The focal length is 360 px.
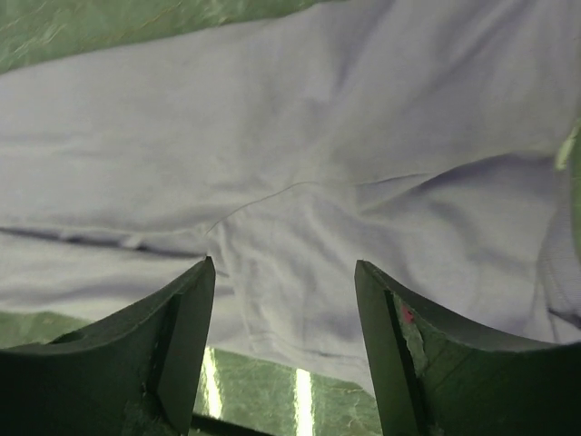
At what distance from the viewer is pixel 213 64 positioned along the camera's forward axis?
22.9cm

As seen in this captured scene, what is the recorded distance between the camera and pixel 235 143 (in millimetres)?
238

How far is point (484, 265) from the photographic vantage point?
19.4cm

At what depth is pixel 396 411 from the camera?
9.7 centimetres

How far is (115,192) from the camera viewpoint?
283 mm

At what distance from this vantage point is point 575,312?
0.639 ft

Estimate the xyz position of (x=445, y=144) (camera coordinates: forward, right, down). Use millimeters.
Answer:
(166, 74, -35)

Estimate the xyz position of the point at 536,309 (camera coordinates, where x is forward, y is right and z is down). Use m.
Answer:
(0.198, 0.139, 0.051)

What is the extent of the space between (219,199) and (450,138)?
0.511 feet

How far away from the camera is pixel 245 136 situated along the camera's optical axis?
0.23 m

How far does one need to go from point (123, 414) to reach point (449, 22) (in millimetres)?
192

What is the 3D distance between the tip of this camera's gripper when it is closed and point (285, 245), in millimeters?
101

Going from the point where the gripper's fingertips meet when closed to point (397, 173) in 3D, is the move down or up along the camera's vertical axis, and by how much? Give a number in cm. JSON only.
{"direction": "up", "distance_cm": 4.4}

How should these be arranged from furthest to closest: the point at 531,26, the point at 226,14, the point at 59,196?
1. the point at 59,196
2. the point at 226,14
3. the point at 531,26

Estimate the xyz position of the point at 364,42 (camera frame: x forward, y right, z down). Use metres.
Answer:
(0.191, 0.041, -0.095)

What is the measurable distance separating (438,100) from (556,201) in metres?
0.09

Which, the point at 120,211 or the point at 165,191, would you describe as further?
the point at 120,211

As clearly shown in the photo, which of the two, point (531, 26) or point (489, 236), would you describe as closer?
point (531, 26)

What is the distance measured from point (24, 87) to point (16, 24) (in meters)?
0.05

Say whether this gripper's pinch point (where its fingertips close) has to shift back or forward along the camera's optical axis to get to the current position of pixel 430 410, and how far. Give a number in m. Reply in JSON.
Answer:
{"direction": "back", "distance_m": 0.076}

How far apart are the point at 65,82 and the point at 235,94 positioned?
0.14 meters

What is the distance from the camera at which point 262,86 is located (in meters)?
0.22

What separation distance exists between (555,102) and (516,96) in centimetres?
1.6

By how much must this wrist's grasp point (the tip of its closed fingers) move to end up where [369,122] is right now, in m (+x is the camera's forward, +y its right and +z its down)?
(0.036, 0.044, -0.071)

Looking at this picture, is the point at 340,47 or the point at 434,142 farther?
the point at 340,47

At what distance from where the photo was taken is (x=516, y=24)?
0.15 m

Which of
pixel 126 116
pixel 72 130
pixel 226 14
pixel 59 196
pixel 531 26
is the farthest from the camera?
pixel 59 196
